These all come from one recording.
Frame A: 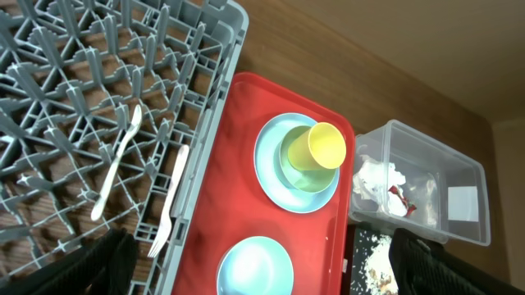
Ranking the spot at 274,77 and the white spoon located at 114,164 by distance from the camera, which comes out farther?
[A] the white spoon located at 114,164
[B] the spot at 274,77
B
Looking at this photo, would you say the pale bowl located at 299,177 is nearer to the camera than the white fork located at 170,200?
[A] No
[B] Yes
A
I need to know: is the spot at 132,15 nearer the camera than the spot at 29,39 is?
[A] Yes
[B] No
B
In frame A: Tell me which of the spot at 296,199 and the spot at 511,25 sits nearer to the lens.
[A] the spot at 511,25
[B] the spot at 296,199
B
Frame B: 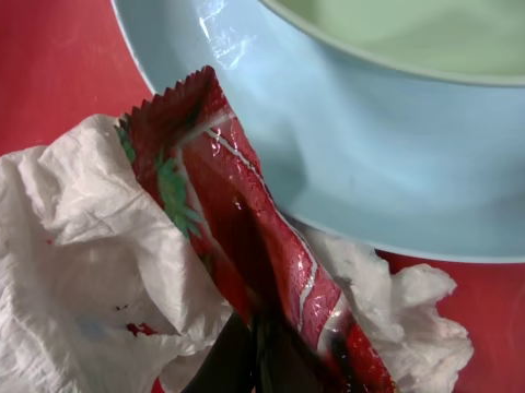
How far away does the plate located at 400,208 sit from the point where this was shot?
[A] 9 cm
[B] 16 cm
A
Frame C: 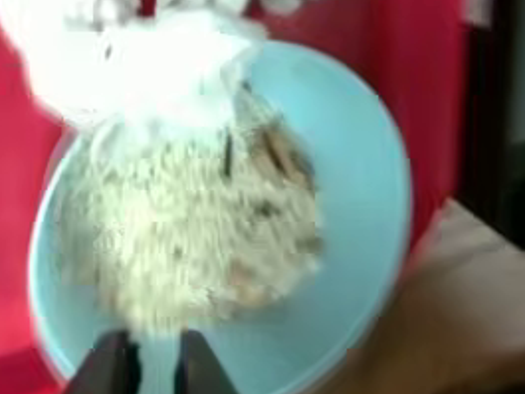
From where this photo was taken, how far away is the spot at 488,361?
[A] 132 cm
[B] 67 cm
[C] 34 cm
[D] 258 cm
C
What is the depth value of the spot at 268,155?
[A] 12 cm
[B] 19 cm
B
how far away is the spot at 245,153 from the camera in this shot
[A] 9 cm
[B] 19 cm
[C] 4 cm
B
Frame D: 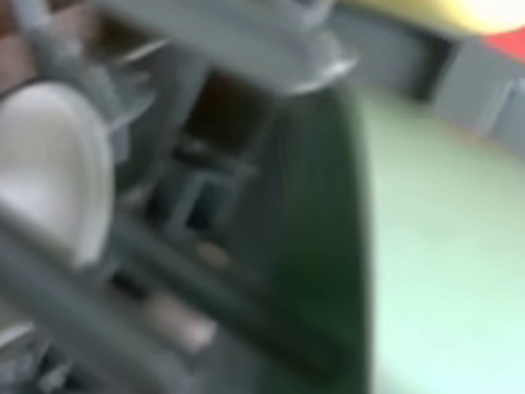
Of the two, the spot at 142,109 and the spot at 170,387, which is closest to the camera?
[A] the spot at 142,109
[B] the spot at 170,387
B
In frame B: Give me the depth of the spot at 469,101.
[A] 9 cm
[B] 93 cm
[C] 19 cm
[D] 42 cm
A
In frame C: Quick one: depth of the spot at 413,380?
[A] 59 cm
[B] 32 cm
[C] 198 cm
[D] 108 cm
B
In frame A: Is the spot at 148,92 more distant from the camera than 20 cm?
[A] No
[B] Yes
B
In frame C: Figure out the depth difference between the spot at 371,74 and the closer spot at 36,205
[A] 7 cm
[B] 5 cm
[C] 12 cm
B
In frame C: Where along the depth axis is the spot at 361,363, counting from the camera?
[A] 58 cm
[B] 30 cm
B
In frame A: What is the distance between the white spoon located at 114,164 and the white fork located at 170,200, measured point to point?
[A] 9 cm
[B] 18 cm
A
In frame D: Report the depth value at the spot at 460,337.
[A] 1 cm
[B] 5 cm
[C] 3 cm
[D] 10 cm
D
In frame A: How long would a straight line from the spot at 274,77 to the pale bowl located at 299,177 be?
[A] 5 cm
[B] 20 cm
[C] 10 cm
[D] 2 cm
B
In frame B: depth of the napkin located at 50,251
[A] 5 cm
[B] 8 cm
B
